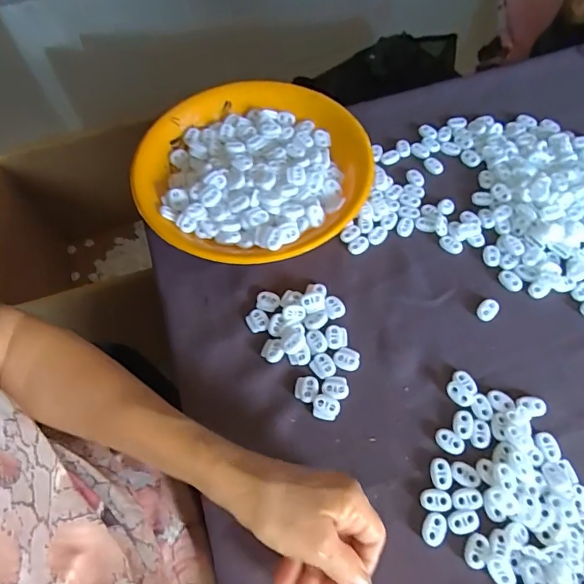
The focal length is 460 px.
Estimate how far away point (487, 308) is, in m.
0.417
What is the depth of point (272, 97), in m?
0.456
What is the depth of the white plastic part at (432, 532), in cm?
33.8
